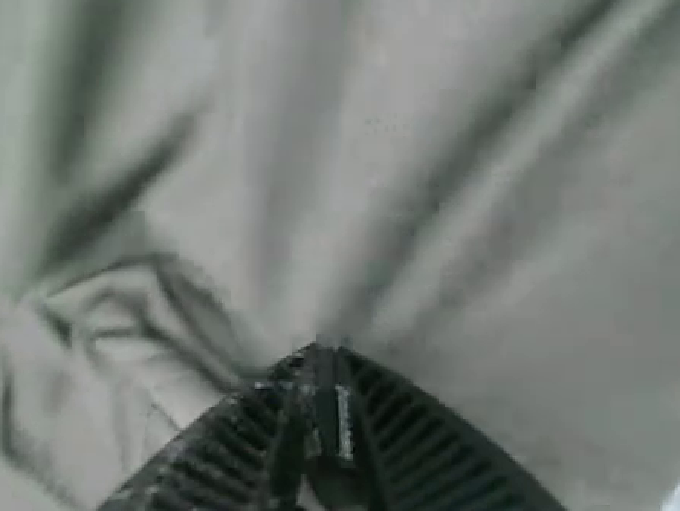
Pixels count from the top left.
**camera to the olive shirt at [436, 147] distance pls**
12.5cm

**I want to know how far the surface at [29, 424] is from the olive shirt at [436, 147].**
9.8cm

**Given 10cm, is the surface at [194, 343] nearer the camera than that? Write 1 for yes and 0 for no.**
0

**What is the depth value of the surface at [29, 424]?**
14.4cm

**What's the distance from my viewpoint to the surface at [416, 337]?**
13.8cm

**The surface at [57, 461] is how far from the camera?**
14.6cm

**Quick one: depth of the surface at [505, 294]?**
13.5cm

**The surface at [60, 447] and the surface at [194, 343]: distance?**
3.7cm

